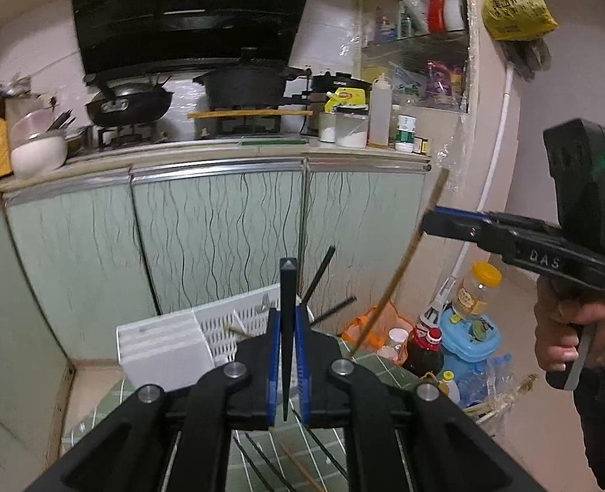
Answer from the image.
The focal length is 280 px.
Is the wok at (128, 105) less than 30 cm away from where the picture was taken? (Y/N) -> N
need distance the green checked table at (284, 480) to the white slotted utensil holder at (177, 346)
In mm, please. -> 239 mm
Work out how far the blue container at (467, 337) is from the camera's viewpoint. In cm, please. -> 79.5 cm
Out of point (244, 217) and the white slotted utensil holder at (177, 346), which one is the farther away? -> Point (244, 217)
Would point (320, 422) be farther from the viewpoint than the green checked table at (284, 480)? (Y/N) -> N
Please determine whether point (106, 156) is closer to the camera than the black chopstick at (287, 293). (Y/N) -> N
